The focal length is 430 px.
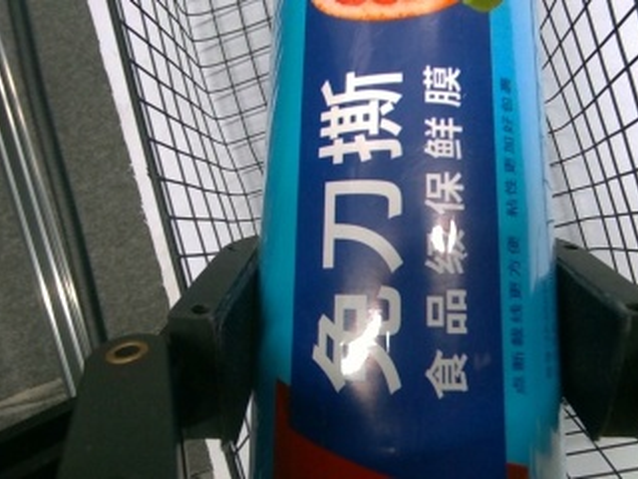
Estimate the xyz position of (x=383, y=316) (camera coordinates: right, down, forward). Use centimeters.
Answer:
(1.0, 1.1, 6.3)

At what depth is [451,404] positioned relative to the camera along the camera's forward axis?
60mm

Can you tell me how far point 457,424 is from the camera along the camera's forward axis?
6.0cm

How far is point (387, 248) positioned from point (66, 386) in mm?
1180

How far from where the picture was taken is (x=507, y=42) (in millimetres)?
69

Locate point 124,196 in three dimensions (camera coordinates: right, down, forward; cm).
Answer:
(-43.0, -9.5, 99.8)

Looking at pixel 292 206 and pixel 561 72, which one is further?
pixel 561 72

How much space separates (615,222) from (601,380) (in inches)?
5.36

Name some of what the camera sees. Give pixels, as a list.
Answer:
- blue cling-film box (409, 250)

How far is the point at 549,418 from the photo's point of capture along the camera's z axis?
2.53 inches

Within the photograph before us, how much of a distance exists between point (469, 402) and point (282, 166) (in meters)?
0.048

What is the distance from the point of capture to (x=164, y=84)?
0.538ft

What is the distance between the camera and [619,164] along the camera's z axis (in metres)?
0.172

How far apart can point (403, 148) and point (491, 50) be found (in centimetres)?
2.3

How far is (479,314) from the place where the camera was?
0.062 m

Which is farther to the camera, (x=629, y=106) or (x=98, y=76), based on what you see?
(x=98, y=76)

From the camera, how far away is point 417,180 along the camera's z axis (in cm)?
6.5

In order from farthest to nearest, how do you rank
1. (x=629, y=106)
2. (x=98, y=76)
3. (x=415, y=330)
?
(x=98, y=76) → (x=629, y=106) → (x=415, y=330)
